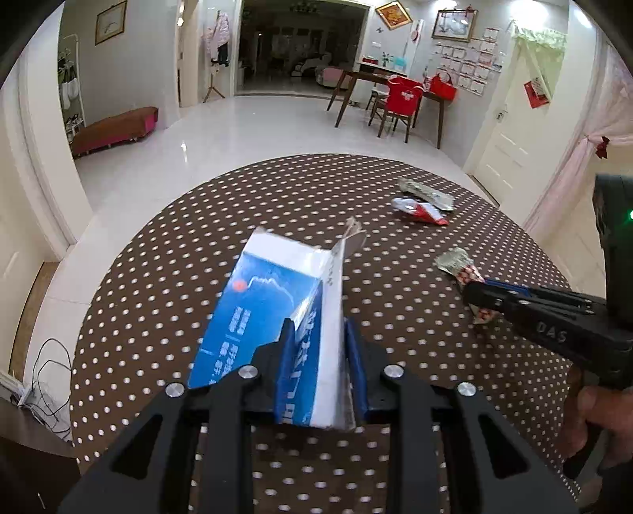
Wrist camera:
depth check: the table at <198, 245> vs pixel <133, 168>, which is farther pixel <133, 168>
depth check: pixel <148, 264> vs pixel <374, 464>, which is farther pixel <148, 264>
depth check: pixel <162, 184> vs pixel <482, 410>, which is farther pixel <162, 184>
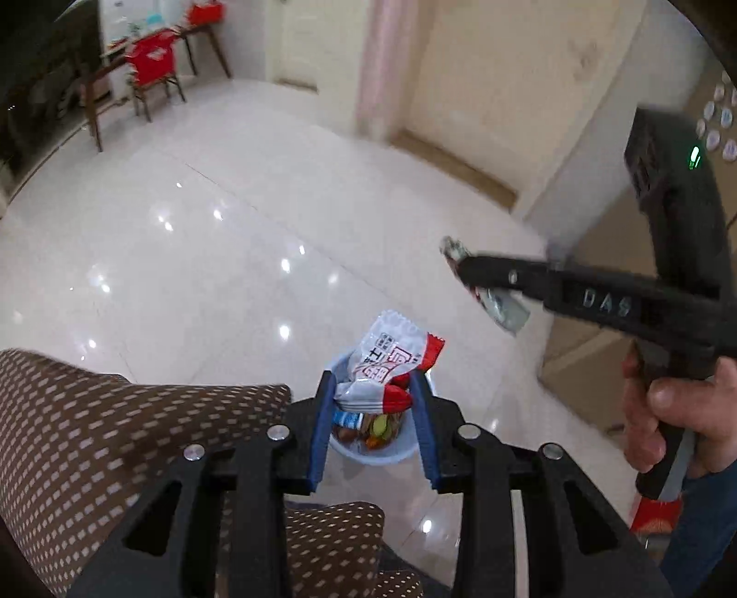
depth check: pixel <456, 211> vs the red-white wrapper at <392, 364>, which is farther pixel <456, 211>
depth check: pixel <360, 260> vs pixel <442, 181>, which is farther pixel <442, 181>
